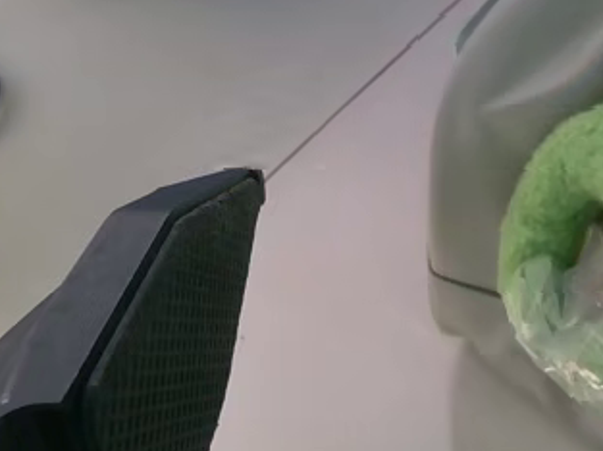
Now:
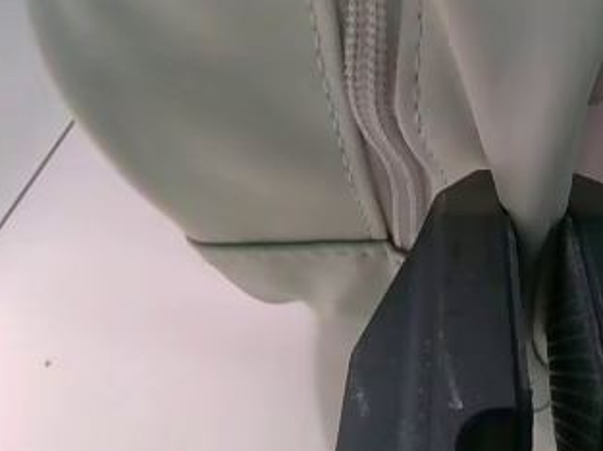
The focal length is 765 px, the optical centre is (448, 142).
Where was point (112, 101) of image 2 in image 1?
[435, 173]
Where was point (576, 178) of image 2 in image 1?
on the gripper
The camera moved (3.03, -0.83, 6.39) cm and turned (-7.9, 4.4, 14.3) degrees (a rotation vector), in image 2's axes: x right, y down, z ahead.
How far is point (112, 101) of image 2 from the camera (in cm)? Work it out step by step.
In image 1: (435, 173)
Lens distortion: small
With the camera's turn undone = (435, 173) rotated by (7.9, -4.4, -14.3) degrees = (371, 78)
Parallax in x = 371 - 112 = 259 px
Pixels from centre = 371 - 448 = -77 px
Depth = (focal length × move right - pixels from centre × move ahead) / parallax = (765 × 3.03 - (-77) × 6.39) / 259 = (2317.95 - (-492.03)) / 259 = 2809.98 / 259 = 10.8 cm
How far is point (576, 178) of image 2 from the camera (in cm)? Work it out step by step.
In image 1: it moves with the camera, so can't triangulate
Estimated depth ≈ 8.6 cm
